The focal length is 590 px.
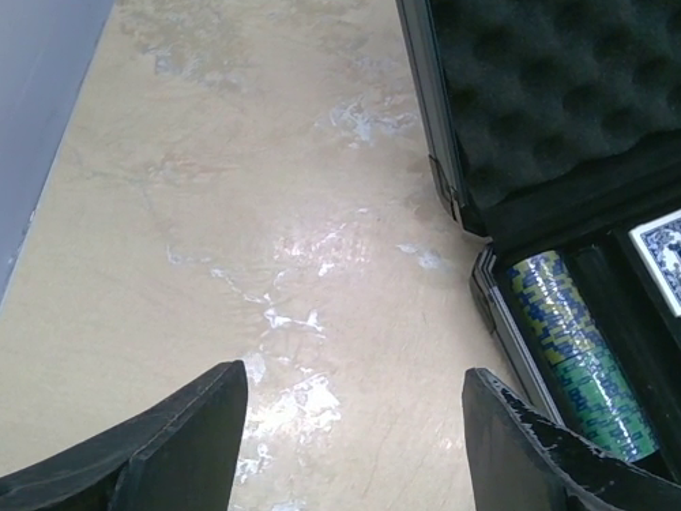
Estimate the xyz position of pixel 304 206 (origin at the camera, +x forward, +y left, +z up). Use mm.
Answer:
(434, 25, 35)

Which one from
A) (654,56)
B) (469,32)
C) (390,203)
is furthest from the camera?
(390,203)

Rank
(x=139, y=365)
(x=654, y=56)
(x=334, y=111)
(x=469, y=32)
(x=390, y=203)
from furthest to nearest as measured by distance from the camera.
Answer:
(x=334, y=111) > (x=390, y=203) > (x=139, y=365) > (x=654, y=56) > (x=469, y=32)

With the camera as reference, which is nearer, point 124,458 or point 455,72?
point 124,458

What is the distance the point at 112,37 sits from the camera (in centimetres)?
49.4

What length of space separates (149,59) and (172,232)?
15.1 cm

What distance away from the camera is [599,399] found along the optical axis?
0.332 metres

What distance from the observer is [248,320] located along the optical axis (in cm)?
40.9

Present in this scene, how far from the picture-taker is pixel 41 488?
0.074 m

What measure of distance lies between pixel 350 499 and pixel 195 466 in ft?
0.937

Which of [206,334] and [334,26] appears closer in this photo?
[206,334]

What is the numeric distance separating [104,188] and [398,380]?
258 millimetres

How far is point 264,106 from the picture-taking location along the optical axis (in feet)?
1.521

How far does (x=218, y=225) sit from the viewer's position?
1.423ft

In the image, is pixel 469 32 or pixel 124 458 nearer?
pixel 124 458

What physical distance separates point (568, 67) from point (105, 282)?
33.7 centimetres

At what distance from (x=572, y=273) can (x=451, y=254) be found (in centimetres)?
8.4

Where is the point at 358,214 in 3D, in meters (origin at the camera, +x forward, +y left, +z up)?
(0.429, -0.014, 0.029)

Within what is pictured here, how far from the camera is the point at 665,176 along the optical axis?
36.7cm

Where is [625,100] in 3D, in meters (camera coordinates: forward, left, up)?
(0.358, -0.179, 0.097)

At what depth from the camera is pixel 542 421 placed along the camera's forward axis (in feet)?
0.324

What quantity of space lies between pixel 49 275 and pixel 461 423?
304 mm

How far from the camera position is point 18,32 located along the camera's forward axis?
1.441 ft
